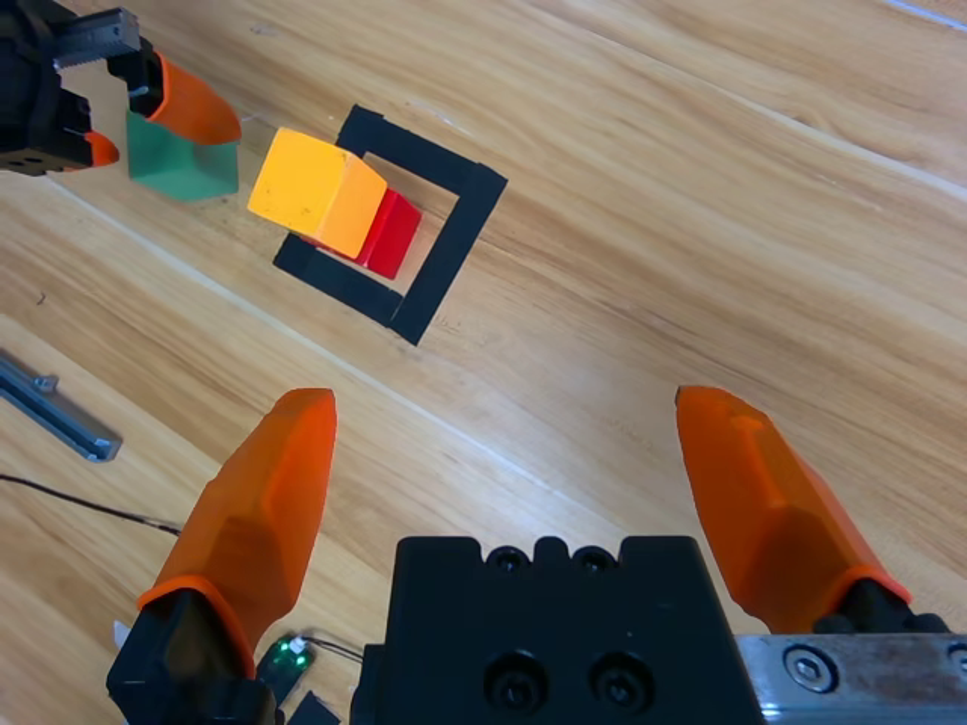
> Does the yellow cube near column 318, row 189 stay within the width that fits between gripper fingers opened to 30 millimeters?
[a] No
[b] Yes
a
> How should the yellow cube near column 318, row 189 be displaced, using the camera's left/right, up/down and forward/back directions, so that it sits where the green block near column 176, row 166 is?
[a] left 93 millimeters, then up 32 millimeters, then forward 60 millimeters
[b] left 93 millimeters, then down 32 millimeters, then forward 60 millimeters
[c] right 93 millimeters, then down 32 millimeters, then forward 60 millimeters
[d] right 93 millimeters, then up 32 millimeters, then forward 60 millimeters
a
